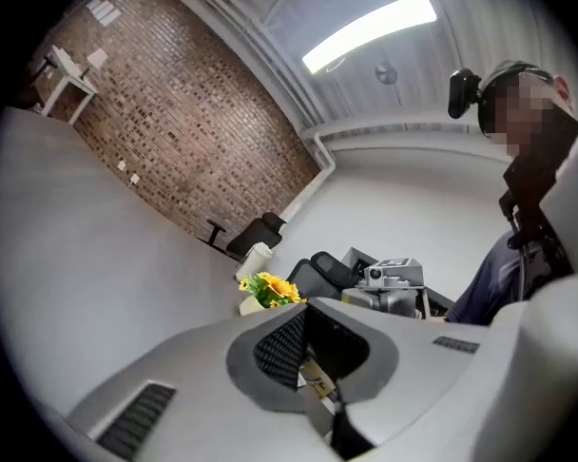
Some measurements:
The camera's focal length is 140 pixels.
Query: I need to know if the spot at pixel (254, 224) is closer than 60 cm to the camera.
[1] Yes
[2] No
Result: 2
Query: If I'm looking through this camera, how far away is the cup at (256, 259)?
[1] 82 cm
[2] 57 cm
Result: 2
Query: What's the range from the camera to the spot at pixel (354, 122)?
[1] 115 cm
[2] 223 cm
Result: 1
